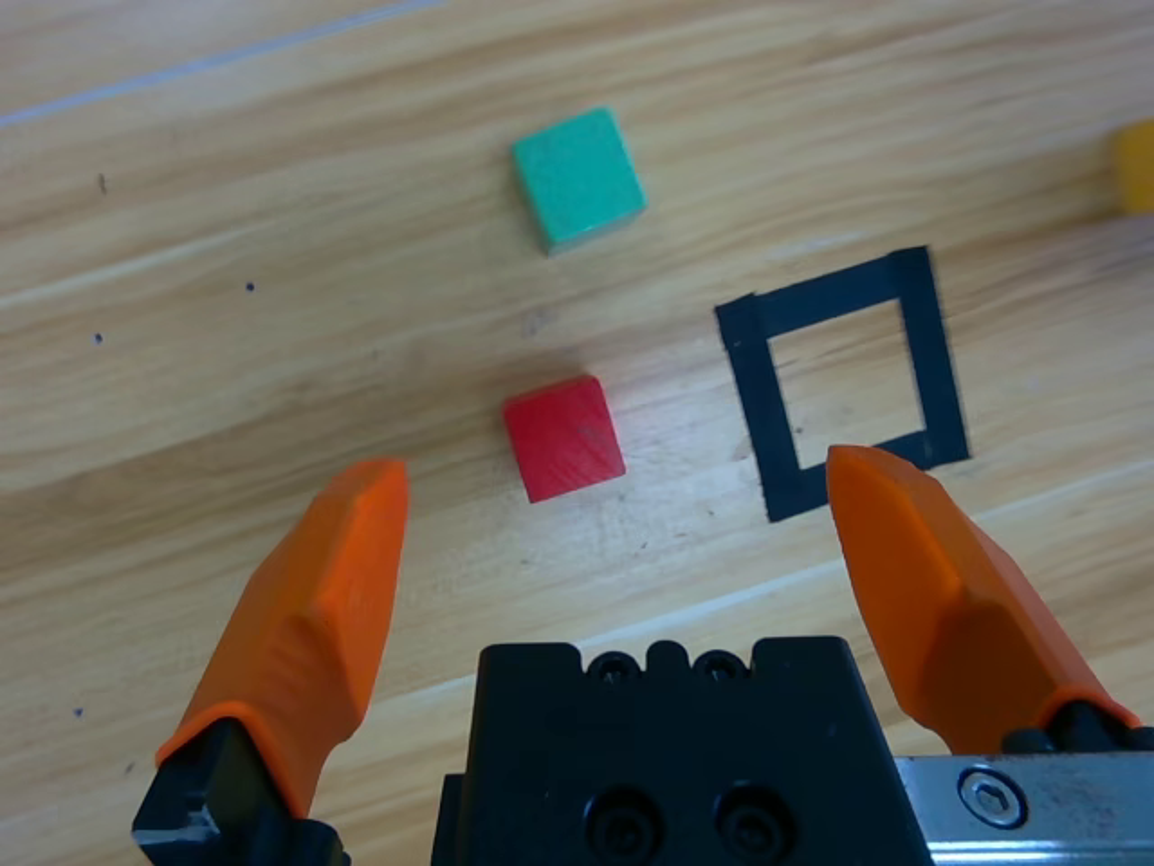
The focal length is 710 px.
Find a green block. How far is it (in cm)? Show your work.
Location: (577, 177)
Edges: (556, 123), (600, 234)
Apparent span = sqrt((600 - 556)**2 + (234 - 123)**2) = 119 px
Real span ~ 4.3 cm
Depth = focal length * real span / apparent span = 710 * 4.3 / 119 = 25.7 cm
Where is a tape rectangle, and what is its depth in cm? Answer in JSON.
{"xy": [842, 379], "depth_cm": 32.3}
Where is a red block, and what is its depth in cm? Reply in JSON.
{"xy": [563, 439], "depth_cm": 27.5}
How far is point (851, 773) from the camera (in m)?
0.066
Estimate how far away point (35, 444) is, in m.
0.299
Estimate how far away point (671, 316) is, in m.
0.314
